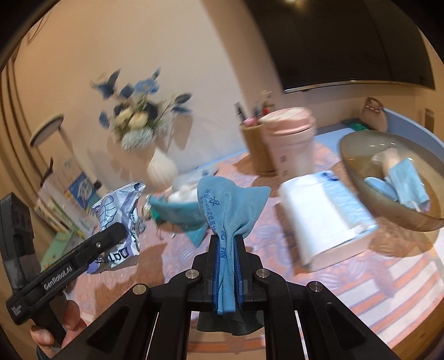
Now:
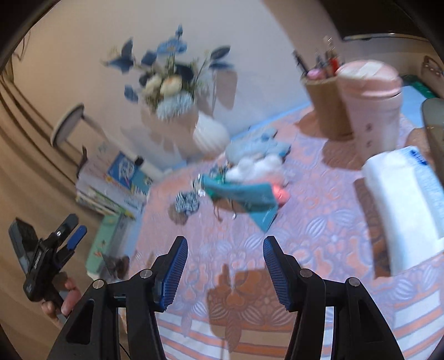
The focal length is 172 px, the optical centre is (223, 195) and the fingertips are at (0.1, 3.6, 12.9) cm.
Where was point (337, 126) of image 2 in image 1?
[265, 164]
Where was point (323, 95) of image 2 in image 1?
[253, 138]
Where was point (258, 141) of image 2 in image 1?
[199, 175]
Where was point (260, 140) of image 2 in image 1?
[201, 174]
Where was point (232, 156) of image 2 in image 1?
[176, 185]
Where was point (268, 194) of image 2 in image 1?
[199, 211]
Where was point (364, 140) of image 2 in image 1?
[281, 170]
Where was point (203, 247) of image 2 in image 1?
[145, 262]
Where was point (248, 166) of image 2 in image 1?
[186, 191]
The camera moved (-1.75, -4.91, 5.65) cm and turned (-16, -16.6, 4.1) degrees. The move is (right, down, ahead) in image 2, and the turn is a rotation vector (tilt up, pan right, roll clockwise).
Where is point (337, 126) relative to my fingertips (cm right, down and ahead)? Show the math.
Match in image 1: (265, 164)
Lens distortion: too large to triangulate
Depth by eye: about 22.7 cm
Right of the camera: about 19.3 cm
Down from the camera: about -11.8 cm
Offset = (right, down, depth) - fingertips = (19.3, -11.8, 22.7) - (0.1, 3.6, 12.9) = (19.2, -15.4, 9.8) cm
Between the fingers? no
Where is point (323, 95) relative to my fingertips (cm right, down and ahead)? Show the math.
Match in image 1: (253, 138)
Lens distortion: too large to triangulate
Depth by eye: about 19.4 cm
Right of the camera: about 15.0 cm
Down from the camera: about -15.2 cm
Offset = (right, down, depth) - fingertips = (15.0, -15.2, 19.4) - (0.1, 3.6, 12.9) = (14.9, -18.8, 6.5) cm
Between the fingers? no
